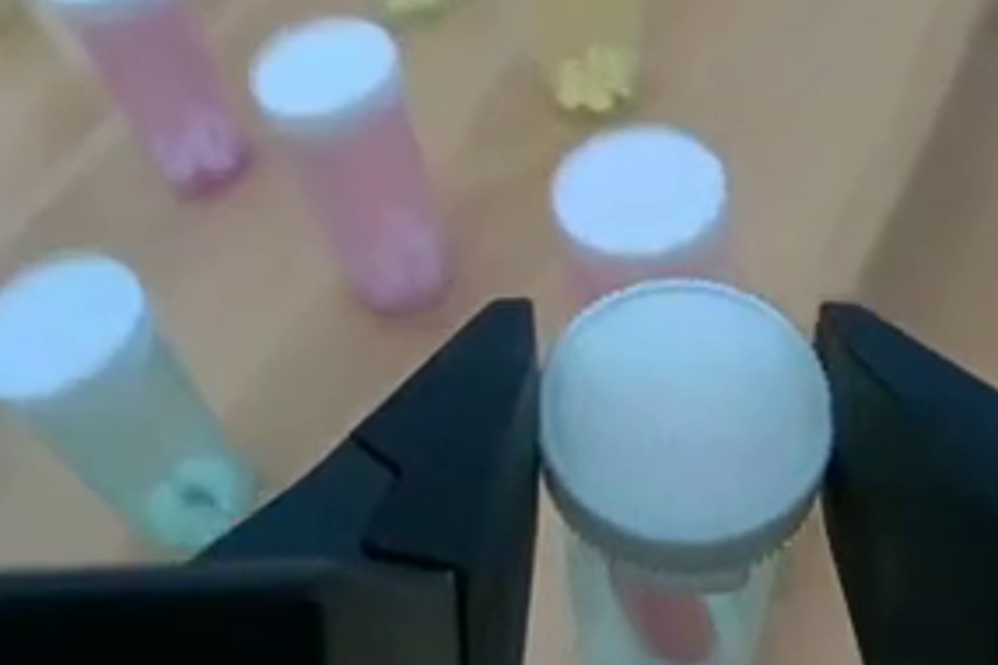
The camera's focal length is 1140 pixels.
Would the white cap near (688, 397) be cut away before the middle if you cropped the photo bit by bit from its left side?
no
Which way does the pink bottle near (330, 75) travel if it's shoved inward, toward the photo's middle, right or left?
right
As the camera sees it, on which side, left or right, is the white cap near (688, 397) free to be touched without a sideways swipe also catching the pink bottle near (330, 75)?
right
If the photo were a map with north at the top, would the pink bottle near (330, 75) be south of the white cap near (688, 397)?
no
If you slide a sheet of paper up over the printed photo from its bottom edge, which of the white cap near (688, 397) or the pink bottle near (330, 75) gets hidden first?
the white cap
